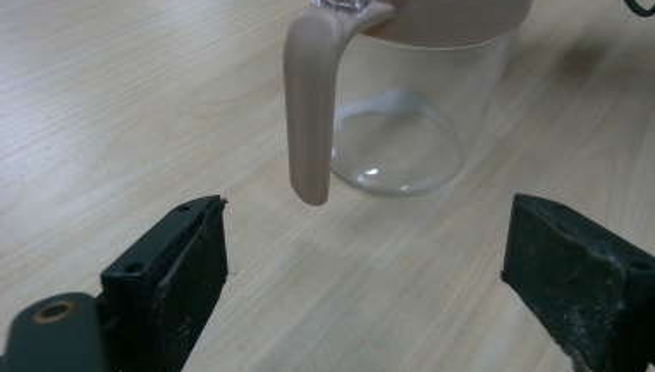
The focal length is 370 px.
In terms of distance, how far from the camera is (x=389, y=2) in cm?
10.7

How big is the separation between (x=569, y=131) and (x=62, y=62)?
323 mm

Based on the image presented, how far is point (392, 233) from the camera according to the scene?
15.9 centimetres

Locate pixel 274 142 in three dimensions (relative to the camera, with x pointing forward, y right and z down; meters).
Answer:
(0.200, -0.028, -0.023)

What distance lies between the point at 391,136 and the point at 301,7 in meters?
0.214

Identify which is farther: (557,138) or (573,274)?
(557,138)

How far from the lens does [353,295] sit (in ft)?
0.462

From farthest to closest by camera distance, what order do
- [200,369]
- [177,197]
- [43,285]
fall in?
[177,197], [43,285], [200,369]

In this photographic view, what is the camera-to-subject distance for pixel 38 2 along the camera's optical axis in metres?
0.317

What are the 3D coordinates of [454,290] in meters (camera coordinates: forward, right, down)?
(0.141, 0.049, 0.040)

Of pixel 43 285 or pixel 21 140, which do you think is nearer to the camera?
pixel 43 285

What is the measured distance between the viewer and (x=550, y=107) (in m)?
0.219

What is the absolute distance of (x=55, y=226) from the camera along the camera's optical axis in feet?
0.536

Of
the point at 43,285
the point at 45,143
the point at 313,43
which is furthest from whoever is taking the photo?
the point at 45,143

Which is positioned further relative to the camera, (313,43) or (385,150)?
(385,150)

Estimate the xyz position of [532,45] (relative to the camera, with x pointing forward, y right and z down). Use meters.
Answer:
(0.268, 0.150, -0.103)

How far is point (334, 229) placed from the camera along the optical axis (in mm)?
162

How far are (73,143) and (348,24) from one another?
173mm

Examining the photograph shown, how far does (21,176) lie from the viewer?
7.22 inches

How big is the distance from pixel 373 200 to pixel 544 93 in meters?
0.143

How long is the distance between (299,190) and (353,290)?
43mm

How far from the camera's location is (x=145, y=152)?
194mm

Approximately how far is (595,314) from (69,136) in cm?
23.8
